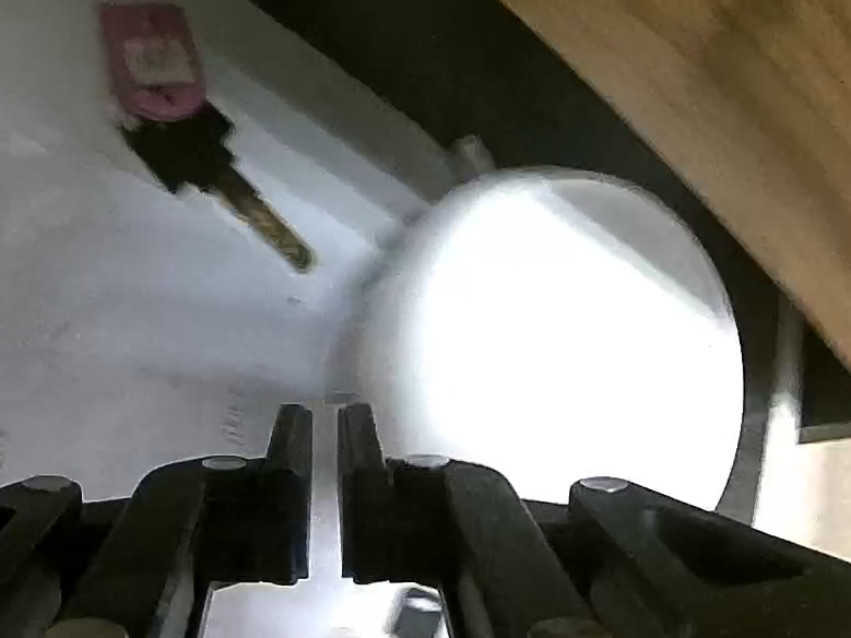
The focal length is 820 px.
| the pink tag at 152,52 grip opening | 1.0 in |
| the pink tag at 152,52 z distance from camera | 9.0 in |
